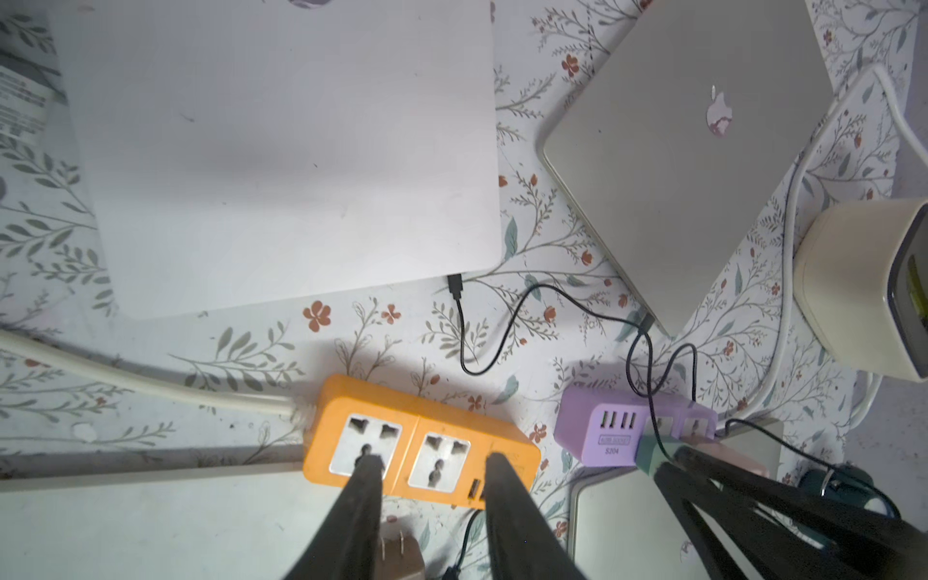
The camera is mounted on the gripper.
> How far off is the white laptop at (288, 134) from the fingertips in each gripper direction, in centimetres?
Left: 7.7 centimeters; up: 7.9 centimeters; forward: 11.6 centimeters
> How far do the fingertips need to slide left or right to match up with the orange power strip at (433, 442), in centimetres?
Left: 0.6 centimeters
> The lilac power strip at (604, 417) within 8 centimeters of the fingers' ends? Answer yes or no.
No
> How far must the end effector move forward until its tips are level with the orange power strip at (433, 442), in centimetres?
Around 7.6 centimeters
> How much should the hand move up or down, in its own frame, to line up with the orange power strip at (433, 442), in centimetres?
Down: 8.2 centimeters
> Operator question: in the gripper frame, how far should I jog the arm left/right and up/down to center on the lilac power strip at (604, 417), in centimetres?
Right: 12.6 centimeters; down: 11.0 centimeters
